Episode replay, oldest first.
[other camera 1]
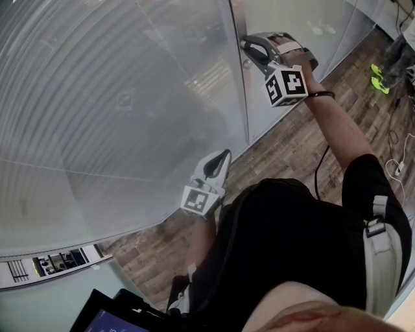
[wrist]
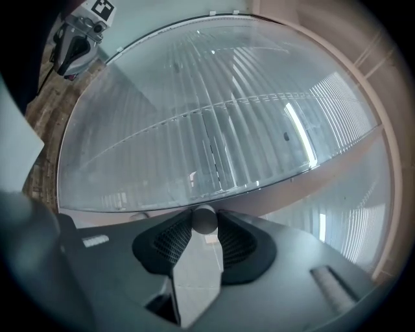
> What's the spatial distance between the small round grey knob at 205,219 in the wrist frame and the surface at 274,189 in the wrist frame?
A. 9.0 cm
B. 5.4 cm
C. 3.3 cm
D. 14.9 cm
A.
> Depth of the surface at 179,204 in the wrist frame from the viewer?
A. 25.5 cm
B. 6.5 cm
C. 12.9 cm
C.
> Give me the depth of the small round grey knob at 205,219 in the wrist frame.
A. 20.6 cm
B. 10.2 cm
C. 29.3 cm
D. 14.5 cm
B.
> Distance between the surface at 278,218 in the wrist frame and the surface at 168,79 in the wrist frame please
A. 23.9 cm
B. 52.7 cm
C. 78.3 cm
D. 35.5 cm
D.
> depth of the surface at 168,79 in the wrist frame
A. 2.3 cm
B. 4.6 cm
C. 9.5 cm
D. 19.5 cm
D.
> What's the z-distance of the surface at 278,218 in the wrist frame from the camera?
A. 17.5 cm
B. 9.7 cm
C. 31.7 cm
B.
